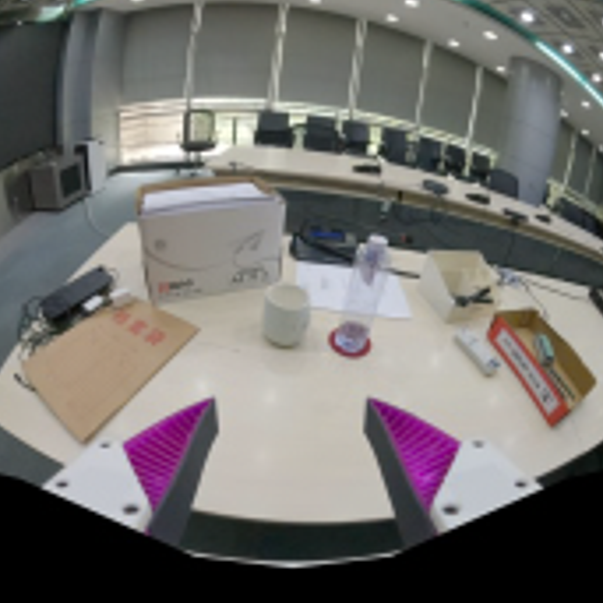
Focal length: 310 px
How far does the brown cardboard sheet at 111,361 lie from the point of view of this shot? Use millimeters.

493 mm.

Need depth of the white cup at 287,315 from the camera. Use millimeters.

552 mm.

whether the white table at 252,389 is farther from the viewer than the white box at 209,238
Reply YES or NO.

NO.

Depth reading at the spot at 305,178? Use millimeters.

1839 mm.

When you look at this picture and think about how far things are from the camera, which would you say is nearer, the spot at 319,160 or the spot at 142,139?

The spot at 319,160.

Can you tell if the spot at 227,269 is closer to the camera than the spot at 153,227? Reply YES or NO.

NO.

How far does the camera sit from the spot at 350,308? Use millimeters.

553 mm.

